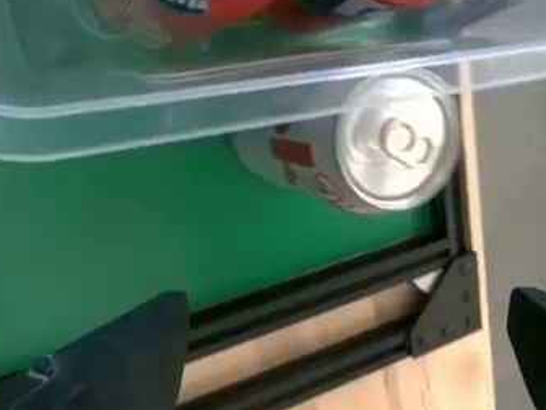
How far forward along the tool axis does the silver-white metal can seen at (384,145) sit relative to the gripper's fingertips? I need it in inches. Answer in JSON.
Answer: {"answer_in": 3.8}
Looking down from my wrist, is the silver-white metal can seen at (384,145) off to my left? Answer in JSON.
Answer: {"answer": false}
